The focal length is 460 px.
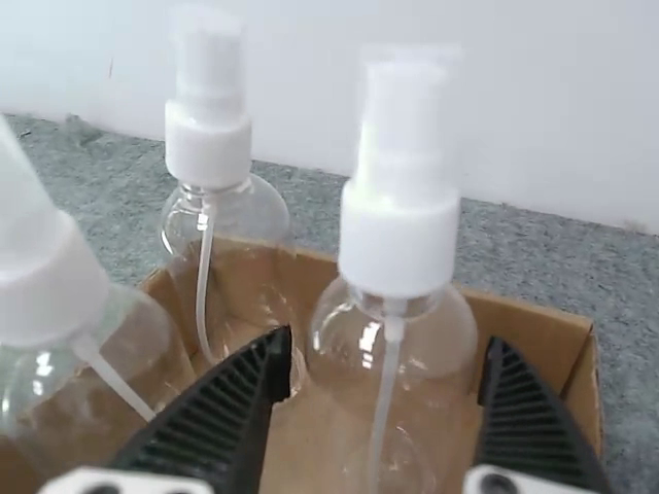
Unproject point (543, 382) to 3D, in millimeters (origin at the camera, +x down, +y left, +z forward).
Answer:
(29, -44, 100)

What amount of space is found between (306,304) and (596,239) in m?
0.19

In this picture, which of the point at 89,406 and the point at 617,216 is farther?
the point at 617,216

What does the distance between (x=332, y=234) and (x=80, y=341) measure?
202 mm

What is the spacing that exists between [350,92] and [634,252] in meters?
0.20

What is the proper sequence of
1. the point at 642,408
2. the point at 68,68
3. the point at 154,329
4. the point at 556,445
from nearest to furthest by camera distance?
1. the point at 556,445
2. the point at 154,329
3. the point at 642,408
4. the point at 68,68

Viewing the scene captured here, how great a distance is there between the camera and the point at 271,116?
1.122ft

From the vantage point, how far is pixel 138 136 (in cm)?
40.5

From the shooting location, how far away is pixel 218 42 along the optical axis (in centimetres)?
11.2

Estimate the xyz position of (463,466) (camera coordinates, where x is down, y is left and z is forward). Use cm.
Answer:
(8.3, -4.8, 17.8)

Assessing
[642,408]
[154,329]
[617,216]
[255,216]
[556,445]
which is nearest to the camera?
[556,445]

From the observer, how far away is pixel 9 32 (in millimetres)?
385

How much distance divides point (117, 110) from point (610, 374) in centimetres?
40.1

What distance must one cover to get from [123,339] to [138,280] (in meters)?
0.17

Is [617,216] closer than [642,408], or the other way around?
[642,408]

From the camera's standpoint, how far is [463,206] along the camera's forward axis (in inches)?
12.46

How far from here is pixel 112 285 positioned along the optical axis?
10.7 cm

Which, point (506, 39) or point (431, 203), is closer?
point (431, 203)

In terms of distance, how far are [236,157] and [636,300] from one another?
22.7cm

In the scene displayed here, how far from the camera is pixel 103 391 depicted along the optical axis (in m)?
0.11

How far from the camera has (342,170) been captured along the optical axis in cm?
34.9

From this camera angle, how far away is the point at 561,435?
86mm

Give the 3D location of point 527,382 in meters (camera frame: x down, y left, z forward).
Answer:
(0.029, -0.040, 0.099)
